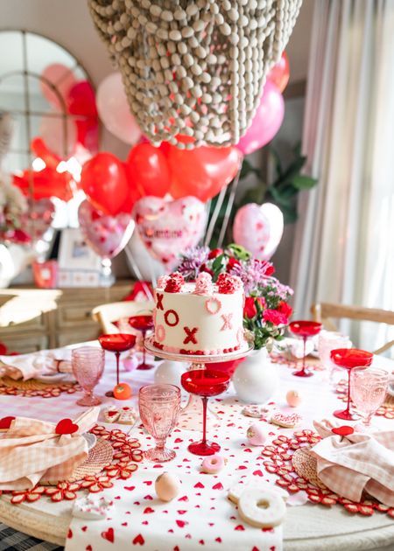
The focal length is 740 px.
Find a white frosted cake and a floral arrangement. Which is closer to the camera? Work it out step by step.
White frosted cake: at (199, 315), depth ~ 169.9 cm
Floral arrangement: at (255, 285), depth ~ 188.9 cm
Compare the depths: 169.9 < 188.9
Closer: white frosted cake
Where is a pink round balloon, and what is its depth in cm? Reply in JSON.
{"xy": [263, 120], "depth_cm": 268.9}
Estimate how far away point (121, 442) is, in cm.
161.4
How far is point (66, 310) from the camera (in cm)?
352.4
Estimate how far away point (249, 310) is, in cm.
183.6
